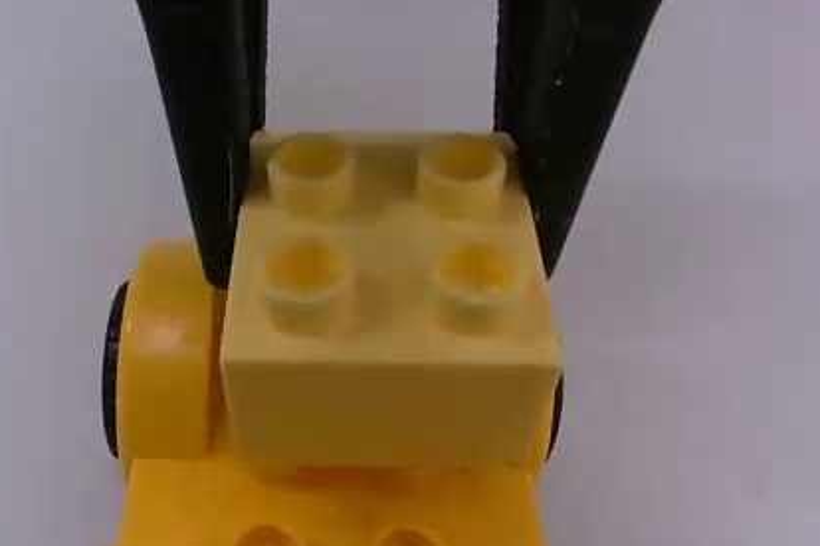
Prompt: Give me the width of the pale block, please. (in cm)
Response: 3.3 cm

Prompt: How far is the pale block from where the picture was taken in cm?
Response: 7.6 cm

